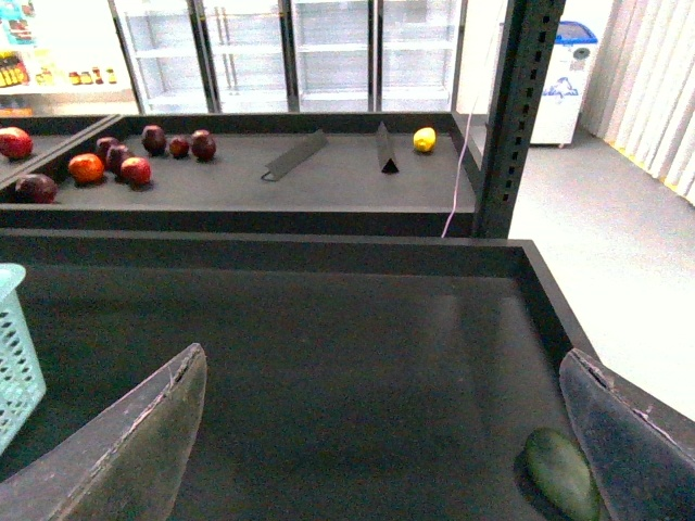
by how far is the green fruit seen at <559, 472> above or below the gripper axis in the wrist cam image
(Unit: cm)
Down: 33.9 centimetres.
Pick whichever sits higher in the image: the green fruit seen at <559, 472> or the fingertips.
The fingertips.
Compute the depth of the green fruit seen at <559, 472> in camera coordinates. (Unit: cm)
44.4 centimetres.
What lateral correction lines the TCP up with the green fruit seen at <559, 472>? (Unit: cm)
Right: 21.1 centimetres.
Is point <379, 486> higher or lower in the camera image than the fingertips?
Lower.
